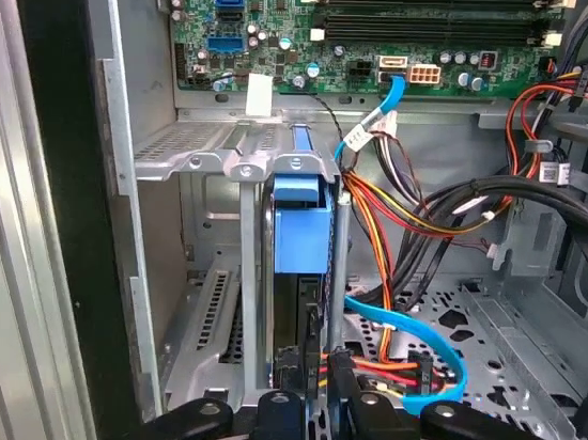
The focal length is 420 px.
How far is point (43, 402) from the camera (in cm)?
16.0
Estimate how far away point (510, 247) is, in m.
0.28
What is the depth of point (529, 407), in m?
0.23
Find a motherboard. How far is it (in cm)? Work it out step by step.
Location: (467, 25)
Opposite edges: (170, 25), (562, 25)
Size in the image = 562 − 170 = 392 px
True size ≈ 24.0 cm
Depth = focal length × true size ÷ size in the image = 420 × 24.0 ÷ 392 = 25.7 cm
